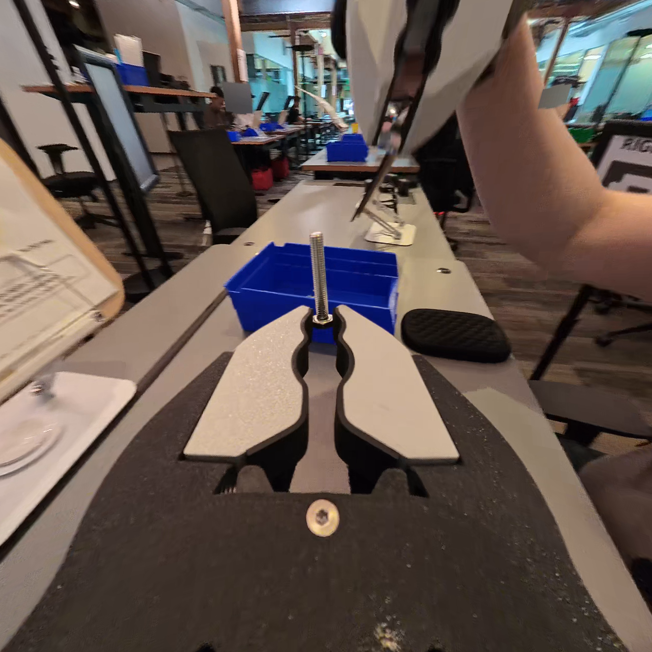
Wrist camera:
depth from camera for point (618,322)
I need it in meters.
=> About 1.721 m.
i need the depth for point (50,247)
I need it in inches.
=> About 12.2 in.
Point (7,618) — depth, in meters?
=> About 0.226 m.
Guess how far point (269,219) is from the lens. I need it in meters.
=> About 1.173 m.
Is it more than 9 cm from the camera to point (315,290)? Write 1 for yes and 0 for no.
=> 1
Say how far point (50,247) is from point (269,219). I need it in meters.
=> About 0.942 m.
